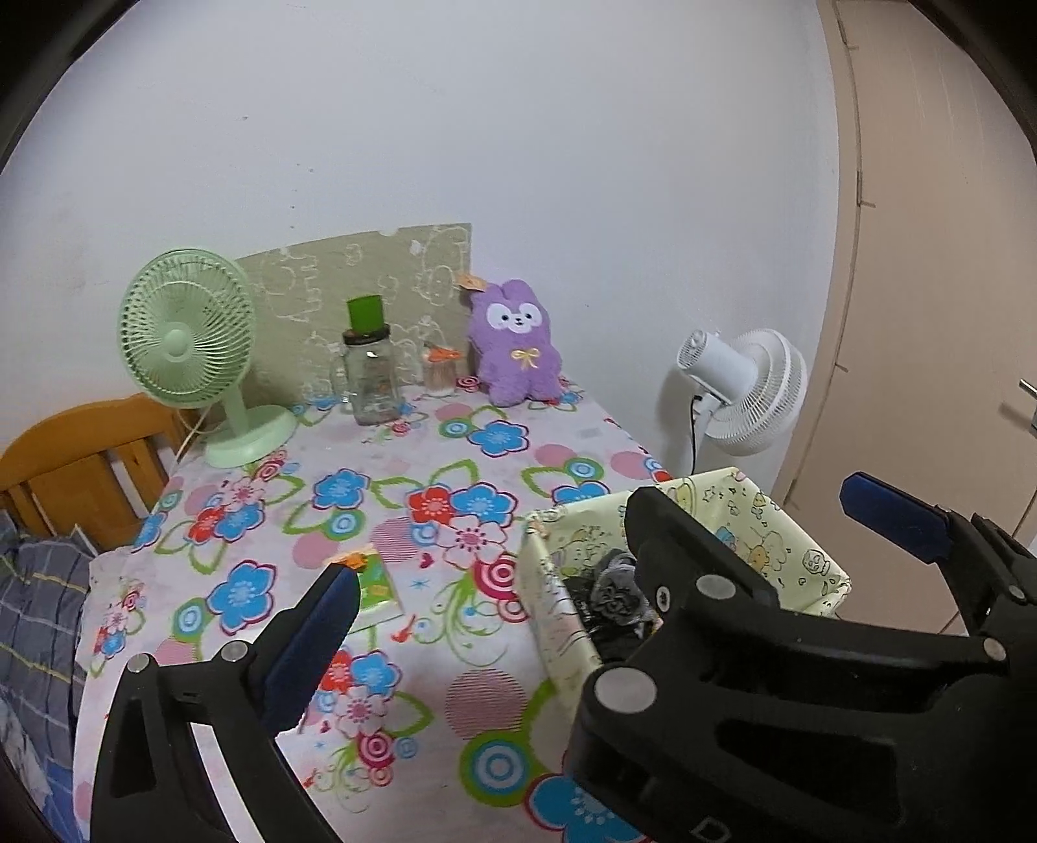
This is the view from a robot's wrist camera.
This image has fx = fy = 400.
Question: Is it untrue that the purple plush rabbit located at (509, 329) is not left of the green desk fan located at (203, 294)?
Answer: no

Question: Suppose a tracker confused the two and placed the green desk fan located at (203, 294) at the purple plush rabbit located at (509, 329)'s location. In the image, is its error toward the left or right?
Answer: right

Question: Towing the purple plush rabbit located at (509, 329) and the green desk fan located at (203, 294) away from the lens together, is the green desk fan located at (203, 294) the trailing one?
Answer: yes

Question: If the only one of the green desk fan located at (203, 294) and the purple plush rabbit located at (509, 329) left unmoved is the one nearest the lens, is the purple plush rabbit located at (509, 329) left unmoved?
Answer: no

